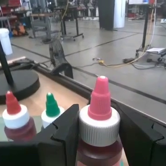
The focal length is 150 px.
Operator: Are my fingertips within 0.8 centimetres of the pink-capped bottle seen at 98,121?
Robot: no
